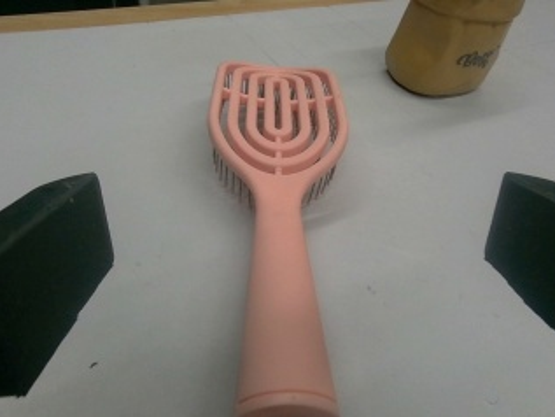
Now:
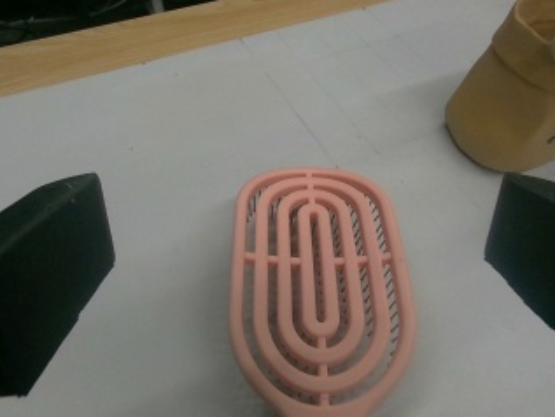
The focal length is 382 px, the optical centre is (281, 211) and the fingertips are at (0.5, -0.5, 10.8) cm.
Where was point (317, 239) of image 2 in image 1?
[278, 90]
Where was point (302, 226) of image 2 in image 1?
[267, 87]
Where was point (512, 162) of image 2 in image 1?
[433, 81]
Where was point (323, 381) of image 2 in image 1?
[277, 160]
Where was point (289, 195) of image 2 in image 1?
[257, 73]
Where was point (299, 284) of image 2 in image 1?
[263, 112]
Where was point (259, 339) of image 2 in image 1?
[233, 136]
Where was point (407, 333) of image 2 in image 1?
[341, 133]
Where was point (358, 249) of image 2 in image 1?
[308, 97]
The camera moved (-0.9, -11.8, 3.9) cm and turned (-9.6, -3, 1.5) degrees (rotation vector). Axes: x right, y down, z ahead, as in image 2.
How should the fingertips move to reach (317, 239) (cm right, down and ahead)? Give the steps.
Match in image 1: (278, 90)
Lens distortion: small
Without the rotation = (278, 90) rotated by (9.6, 3, -1.5) degrees = (294, 15)
Parallax in y = 15 - 239 = -224 px
Pixels from centre = 15 - 211 = -196 px
Depth = (focal length × move down - pixels from centre × move ahead) / parallax = (382 × (-11.8) - (-196) × 3.9) / (-224) = (-4507.6 - (-764.4)) / (-224) = -3743.2 / (-224) = 16.7 cm
Right of the camera = (x - centre x) × depth / focal length = (317 - 281) × 16.7 / 382 = 1.6 cm
Down from the camera = (y - centre y) × depth / focal length = (239 - 211) × 16.7 / 382 = 1.2 cm
From the fingertips = (right, down, depth) - fingertips = (1.6, 1.2, 16.7) - (0.5, -0.5, 10.8) = (1.1, 1.7, 5.9) cm
Between the fingers? no
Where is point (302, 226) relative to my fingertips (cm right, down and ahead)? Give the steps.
Match in image 1: (267, 87)
Lens distortion: small
Without the rotation = (267, 87) rotated by (9.6, 3, -1.5) degrees = (282, 12)
Parallax in y = 12 - 226 = -214 px
Pixels from centre = 12 - 211 = -199 px
Depth = (focal length × move down - pixels from centre × move ahead) / parallax = (382 × (-11.8) - (-199) × 3.9) / (-214) = (-4507.6 - (-776.1)) / (-214) = -3731.5 / (-214) = 17.4 cm
Right of the camera = (x - centre x) × depth / focal length = (302 - 281) × 17.4 / 382 = 1.0 cm
Down from the camera = (y - centre y) × depth / focal length = (226 - 211) × 17.4 / 382 = 0.7 cm
From the fingertips = (right, down, depth) - fingertips = (1.0, 0.7, 17.4) - (0.5, -0.5, 10.8) = (0.5, 1.2, 6.6) cm
Between the fingers? no
